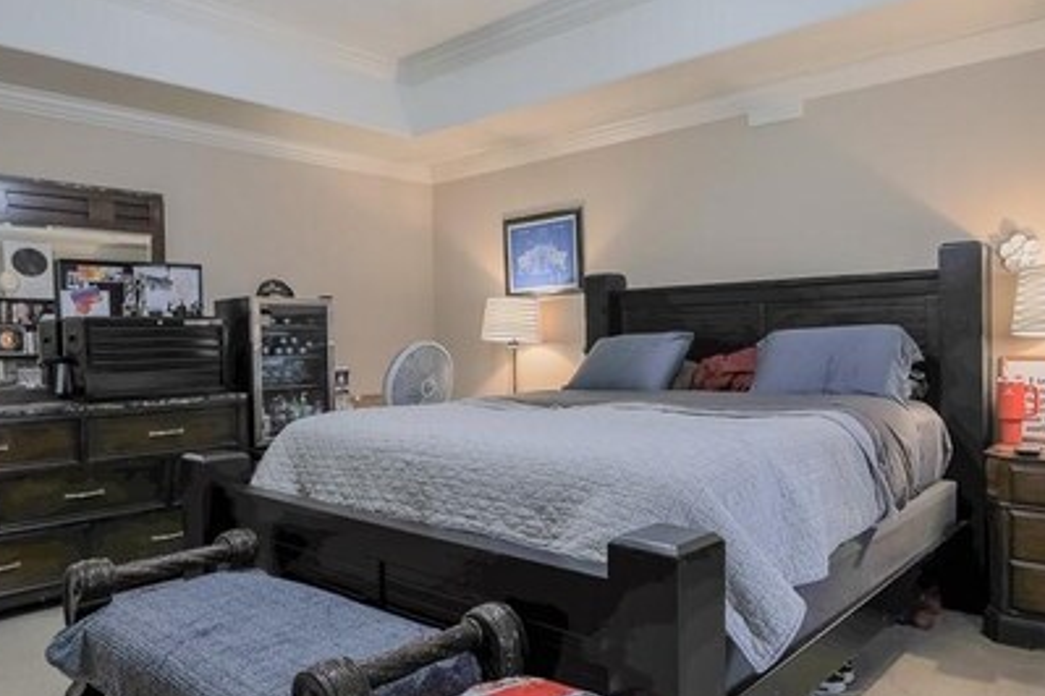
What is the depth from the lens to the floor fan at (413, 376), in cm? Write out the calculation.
Edges: (385, 373), (453, 372)
Physical span across the line of sight ≈ 32.0 cm
Apparent span = √((453 − 385)² + (373 − 372)²) = 68 px
Focal length ≈ 800 px
Distance = focal length × physical span ÷ apparent span = 800 × 32.0 ÷ 68 = 376.5 cm
